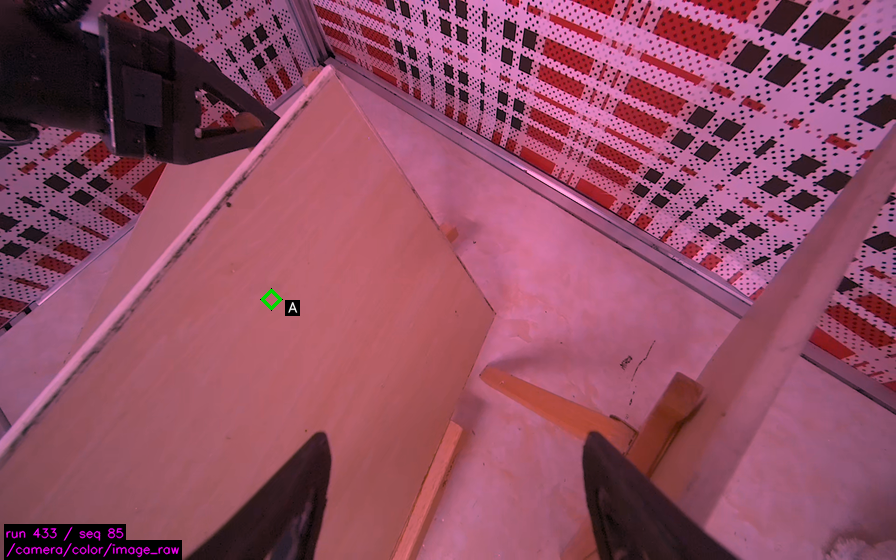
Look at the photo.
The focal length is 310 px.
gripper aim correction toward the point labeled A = Left: 4 inches / up: 0 inches
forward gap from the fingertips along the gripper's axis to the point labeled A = 3 inches
